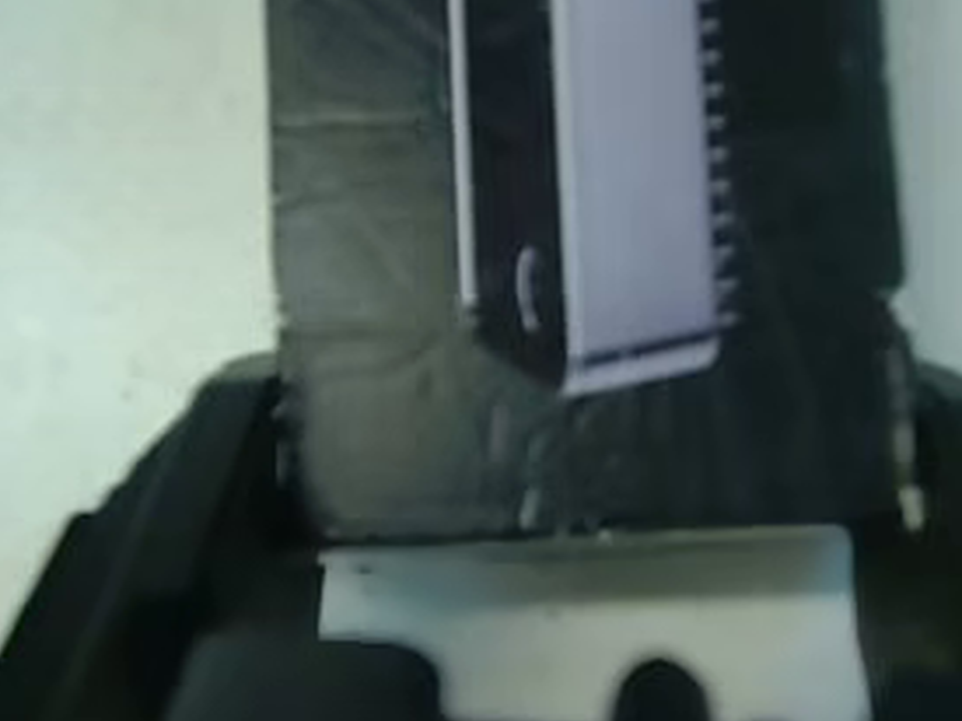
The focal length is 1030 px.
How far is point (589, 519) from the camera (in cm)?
8.9
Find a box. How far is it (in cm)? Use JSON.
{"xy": [589, 260], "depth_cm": 9.1}
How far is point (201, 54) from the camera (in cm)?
11.1
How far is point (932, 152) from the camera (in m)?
0.118
